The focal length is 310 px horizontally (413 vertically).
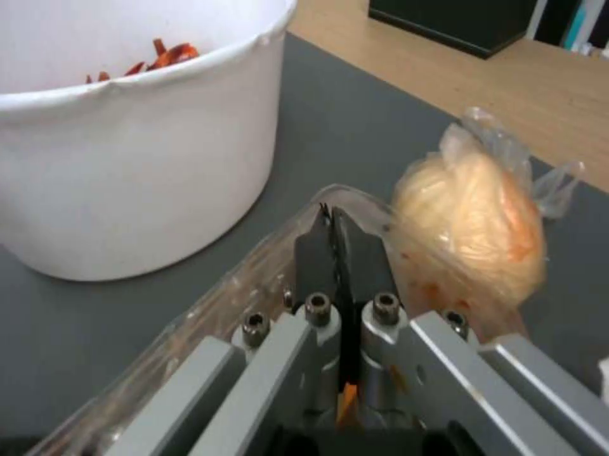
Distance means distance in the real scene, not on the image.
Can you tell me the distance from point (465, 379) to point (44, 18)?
0.340 meters

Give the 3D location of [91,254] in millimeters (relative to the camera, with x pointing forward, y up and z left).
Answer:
(164, -12, 115)

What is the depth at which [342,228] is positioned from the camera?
0.408ft

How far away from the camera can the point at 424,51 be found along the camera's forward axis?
42.1cm

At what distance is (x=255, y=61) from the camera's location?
16.1 cm

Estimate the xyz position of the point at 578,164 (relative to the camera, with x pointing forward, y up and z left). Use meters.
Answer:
(0.243, 0.036, -0.218)

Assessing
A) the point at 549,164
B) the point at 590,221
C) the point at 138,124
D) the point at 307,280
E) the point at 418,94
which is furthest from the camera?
the point at 418,94

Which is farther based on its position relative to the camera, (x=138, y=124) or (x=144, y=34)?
(x=144, y=34)

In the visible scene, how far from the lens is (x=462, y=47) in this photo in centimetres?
42.2

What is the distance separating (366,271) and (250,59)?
0.336ft

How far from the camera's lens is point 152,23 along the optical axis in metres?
0.294

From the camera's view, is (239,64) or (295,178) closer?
(239,64)

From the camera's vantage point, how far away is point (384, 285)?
0.102 meters

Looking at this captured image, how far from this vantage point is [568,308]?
167mm

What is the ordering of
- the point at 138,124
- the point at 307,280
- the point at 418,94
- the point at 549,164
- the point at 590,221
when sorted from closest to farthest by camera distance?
the point at 307,280 < the point at 138,124 < the point at 590,221 < the point at 549,164 < the point at 418,94

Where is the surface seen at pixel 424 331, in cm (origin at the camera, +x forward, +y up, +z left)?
(7.7, -2.0, -3.0)

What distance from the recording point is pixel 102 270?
17.2 centimetres

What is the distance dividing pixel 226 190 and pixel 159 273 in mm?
55

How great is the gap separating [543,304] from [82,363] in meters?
0.246

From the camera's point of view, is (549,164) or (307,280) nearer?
(307,280)

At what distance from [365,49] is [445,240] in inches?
13.13

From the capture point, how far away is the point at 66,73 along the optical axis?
0.265 m
